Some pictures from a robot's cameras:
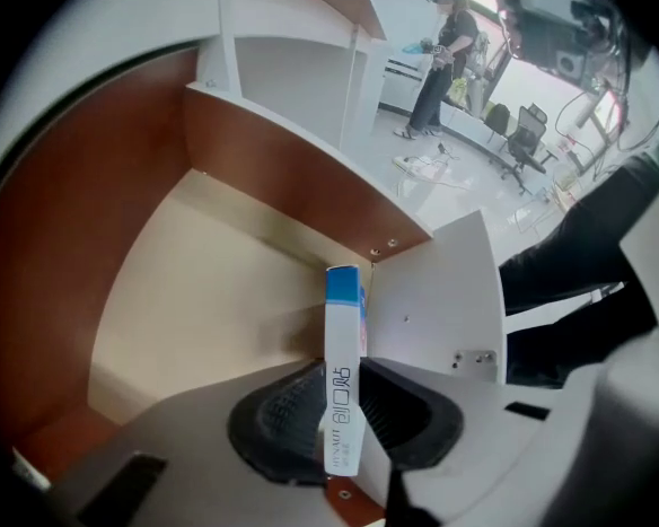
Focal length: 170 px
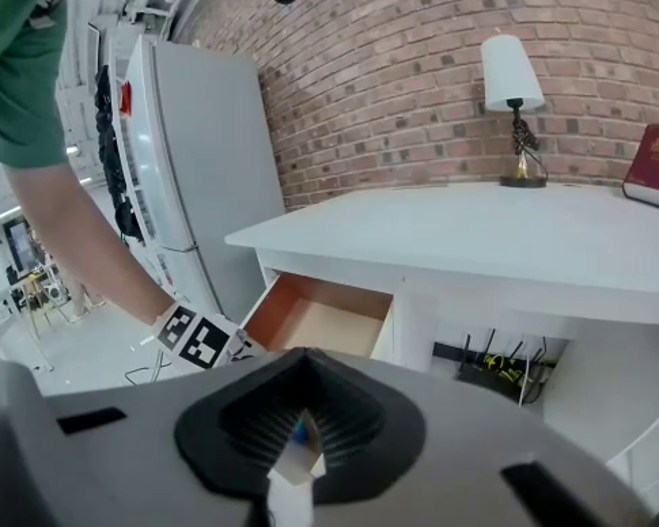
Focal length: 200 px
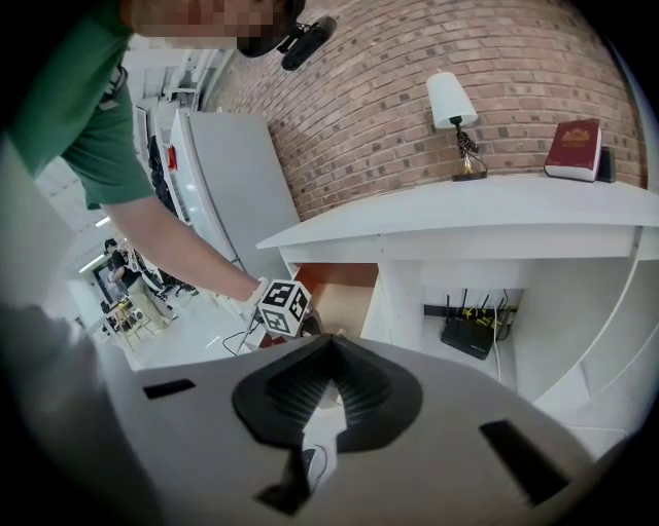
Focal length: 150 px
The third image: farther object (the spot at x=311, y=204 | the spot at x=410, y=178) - the spot at x=311, y=204
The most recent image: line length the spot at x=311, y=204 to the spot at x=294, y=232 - 69.2 cm
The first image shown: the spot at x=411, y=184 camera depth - 103.8 cm
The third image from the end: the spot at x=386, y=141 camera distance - 126.4 cm
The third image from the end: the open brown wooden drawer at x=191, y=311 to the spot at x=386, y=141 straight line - 170.4 cm
